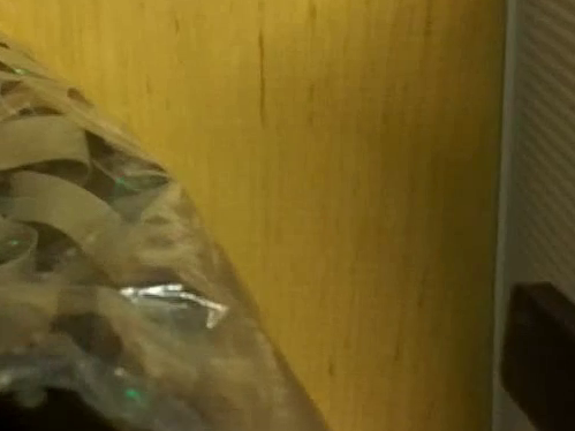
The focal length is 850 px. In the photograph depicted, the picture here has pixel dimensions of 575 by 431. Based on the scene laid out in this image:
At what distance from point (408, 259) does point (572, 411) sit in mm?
237

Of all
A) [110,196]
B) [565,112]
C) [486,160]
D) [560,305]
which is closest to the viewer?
[560,305]

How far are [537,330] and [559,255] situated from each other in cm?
18.0

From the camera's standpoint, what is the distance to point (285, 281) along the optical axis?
379mm

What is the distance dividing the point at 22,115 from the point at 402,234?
19.4cm

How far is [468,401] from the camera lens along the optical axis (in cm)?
41.9

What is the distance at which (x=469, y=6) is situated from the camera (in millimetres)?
333

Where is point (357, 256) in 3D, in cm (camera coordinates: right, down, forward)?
(3.0, 1.8, 37.7)

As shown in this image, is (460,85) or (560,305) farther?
(460,85)

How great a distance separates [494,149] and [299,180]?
0.079 metres

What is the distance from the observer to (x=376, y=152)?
355mm

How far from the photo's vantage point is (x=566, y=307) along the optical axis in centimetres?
15.7

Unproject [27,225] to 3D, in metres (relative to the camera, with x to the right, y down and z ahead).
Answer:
(-0.063, 0.002, 0.200)

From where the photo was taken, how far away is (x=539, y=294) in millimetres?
162

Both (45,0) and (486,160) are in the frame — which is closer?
(45,0)

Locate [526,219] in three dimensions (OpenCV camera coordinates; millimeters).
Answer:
(92, 2, 351)

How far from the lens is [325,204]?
14.31 inches

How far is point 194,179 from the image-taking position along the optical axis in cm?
35.2

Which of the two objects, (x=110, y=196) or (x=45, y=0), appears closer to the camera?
(x=110, y=196)

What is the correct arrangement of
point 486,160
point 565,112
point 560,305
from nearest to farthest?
point 560,305
point 565,112
point 486,160

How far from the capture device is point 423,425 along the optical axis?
0.424 meters

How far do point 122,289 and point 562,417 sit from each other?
94 millimetres

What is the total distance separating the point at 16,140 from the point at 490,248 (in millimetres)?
229
